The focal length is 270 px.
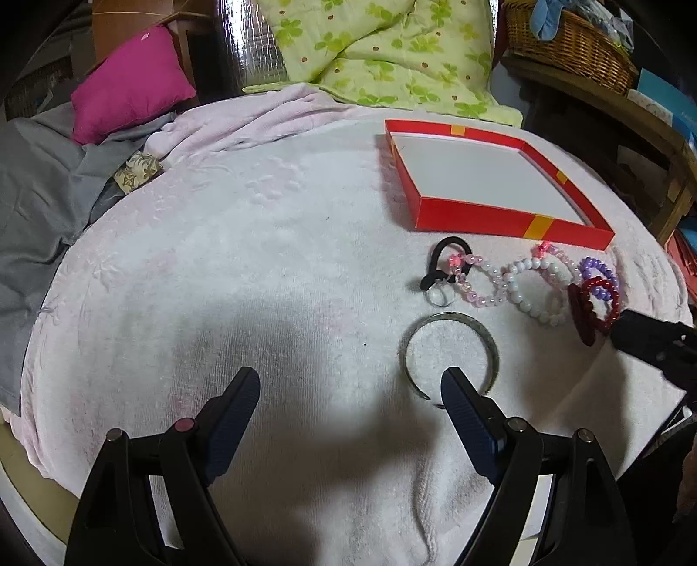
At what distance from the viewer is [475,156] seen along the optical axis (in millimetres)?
322

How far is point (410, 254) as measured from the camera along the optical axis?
8.25 inches

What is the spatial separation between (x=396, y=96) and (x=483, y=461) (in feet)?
2.583

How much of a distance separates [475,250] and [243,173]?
30.6cm

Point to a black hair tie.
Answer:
[448, 257]

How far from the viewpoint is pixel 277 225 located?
0.784 feet

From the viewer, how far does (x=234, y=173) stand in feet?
1.060

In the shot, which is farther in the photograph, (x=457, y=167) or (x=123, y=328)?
(x=457, y=167)

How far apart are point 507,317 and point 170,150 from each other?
670 millimetres

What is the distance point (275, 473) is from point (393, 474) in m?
0.064

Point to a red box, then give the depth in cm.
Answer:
(501,218), 19.6 cm

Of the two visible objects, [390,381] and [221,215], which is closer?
[390,381]

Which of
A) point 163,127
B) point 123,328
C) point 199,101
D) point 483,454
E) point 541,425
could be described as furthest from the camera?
point 199,101

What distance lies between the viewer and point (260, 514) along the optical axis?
0.104 metres

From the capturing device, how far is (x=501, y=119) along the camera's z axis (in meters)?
0.524

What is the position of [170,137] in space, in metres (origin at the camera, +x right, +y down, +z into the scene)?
(-0.400, -0.364, 0.419)

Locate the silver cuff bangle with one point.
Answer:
[448, 316]

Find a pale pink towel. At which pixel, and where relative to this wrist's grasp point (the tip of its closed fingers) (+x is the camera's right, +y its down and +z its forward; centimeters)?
(218, 244), offset (-12.2, -8.6, 9.6)

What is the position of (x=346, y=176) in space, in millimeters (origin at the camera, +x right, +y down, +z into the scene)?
(-2, -144, 292)

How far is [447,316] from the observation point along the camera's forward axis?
172mm

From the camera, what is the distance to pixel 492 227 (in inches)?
8.06

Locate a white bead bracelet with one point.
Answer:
(532,291)
